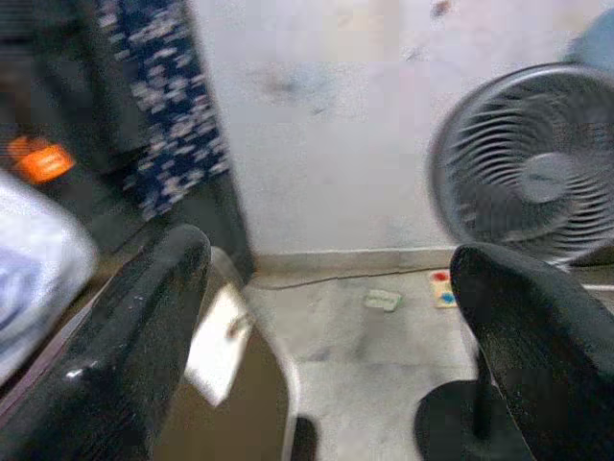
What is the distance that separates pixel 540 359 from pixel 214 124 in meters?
1.133

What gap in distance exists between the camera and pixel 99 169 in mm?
810

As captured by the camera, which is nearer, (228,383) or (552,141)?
(228,383)

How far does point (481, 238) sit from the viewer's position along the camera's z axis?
53.8 cm

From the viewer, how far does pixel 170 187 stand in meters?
0.948

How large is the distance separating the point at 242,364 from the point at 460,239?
33.5 centimetres

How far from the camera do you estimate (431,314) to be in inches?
48.74

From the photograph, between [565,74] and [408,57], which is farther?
[408,57]

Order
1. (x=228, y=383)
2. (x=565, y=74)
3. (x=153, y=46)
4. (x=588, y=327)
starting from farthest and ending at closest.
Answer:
(x=153, y=46) > (x=565, y=74) > (x=228, y=383) > (x=588, y=327)

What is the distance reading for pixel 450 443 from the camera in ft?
2.812

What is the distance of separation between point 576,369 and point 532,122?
1.665ft

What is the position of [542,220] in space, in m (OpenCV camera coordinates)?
(0.310, -0.013, 0.519)

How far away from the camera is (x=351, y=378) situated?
1.072 metres

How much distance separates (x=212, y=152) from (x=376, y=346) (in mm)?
741

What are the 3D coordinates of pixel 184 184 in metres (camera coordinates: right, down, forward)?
(-0.330, -0.120, 1.033)

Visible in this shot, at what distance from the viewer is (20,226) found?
0.320m

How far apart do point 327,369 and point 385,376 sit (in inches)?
6.40

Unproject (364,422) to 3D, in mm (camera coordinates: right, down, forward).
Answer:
(133, 469, 956)

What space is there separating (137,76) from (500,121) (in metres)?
0.767

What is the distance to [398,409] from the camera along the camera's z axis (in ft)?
3.177

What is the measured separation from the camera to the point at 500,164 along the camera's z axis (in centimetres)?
50.0

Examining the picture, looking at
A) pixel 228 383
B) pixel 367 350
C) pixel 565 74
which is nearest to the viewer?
pixel 228 383

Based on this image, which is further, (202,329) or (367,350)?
(367,350)
